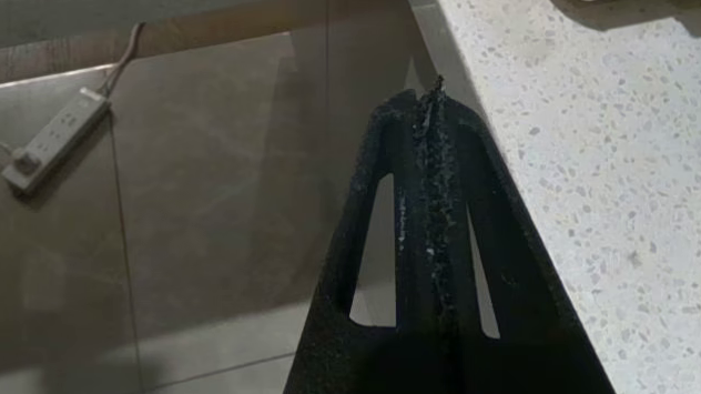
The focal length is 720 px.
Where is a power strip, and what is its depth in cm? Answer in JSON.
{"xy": [42, 154], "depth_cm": 122.7}
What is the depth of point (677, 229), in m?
0.288
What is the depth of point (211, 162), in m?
1.265
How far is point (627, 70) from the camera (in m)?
0.327
